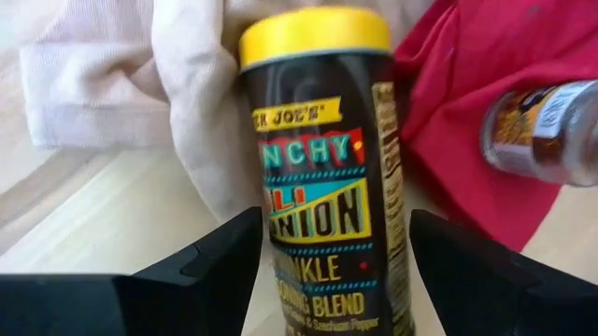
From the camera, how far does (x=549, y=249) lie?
0.541 feet

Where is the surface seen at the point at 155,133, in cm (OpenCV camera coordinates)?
(-5.3, -1.4, 10.9)

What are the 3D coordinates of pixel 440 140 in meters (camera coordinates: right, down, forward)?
(0.060, -0.013, 0.130)

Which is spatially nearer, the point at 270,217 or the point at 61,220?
the point at 270,217

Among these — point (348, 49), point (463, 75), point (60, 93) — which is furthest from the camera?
point (463, 75)

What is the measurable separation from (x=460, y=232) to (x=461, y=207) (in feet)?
0.187

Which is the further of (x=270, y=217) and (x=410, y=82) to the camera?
(x=410, y=82)

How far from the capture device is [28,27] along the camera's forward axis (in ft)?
0.355

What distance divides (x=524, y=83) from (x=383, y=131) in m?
0.090

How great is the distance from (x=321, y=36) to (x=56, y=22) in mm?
100

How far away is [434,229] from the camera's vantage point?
0.089 meters

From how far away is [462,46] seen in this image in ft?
0.382

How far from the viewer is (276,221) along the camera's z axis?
0.093m

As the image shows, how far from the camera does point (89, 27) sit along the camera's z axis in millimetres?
108

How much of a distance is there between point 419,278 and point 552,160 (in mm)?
78

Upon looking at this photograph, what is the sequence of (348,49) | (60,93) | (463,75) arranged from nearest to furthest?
1. (348,49)
2. (60,93)
3. (463,75)

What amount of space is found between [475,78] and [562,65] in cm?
4.3

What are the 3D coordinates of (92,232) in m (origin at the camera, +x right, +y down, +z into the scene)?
(-0.083, 0.024, 0.119)

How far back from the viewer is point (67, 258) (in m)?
0.118

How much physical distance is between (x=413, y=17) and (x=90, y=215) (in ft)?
0.507

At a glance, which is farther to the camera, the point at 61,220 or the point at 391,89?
the point at 61,220

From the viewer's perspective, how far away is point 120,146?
0.358 ft

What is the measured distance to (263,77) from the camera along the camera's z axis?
0.279 ft
